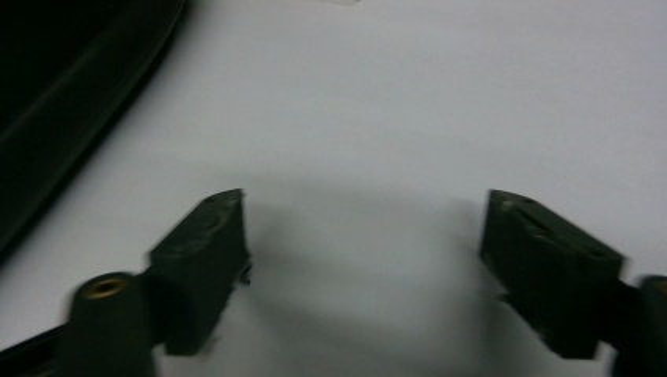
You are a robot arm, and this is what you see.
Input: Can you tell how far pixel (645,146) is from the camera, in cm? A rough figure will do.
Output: 12 centimeters, roughly.
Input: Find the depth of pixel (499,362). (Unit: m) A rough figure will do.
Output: 0.09 meters from the camera.
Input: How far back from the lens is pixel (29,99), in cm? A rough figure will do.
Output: Close to 10 centimeters.
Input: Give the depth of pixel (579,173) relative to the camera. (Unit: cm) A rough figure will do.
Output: 12 centimeters or so.
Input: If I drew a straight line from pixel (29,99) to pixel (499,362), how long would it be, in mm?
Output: About 155 millimeters, straight-line.
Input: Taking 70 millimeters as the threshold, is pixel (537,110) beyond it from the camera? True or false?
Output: true
